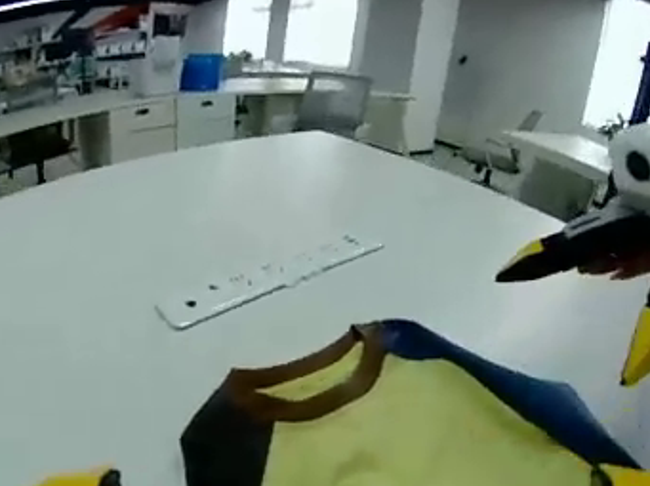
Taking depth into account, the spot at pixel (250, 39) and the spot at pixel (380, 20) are 300.2 cm apart.
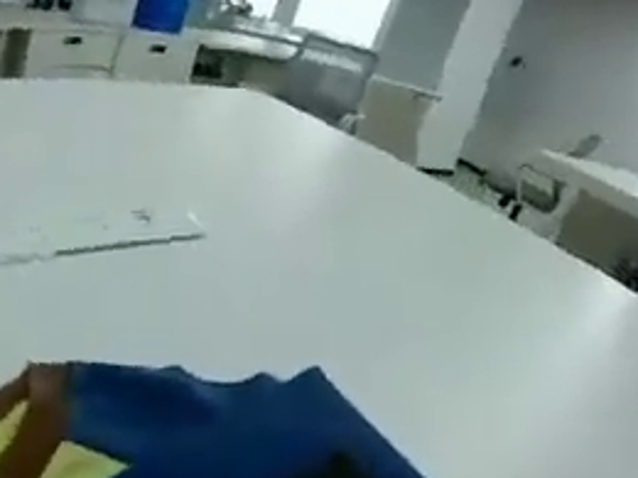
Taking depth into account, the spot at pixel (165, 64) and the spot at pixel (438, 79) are 255.2 cm apart.
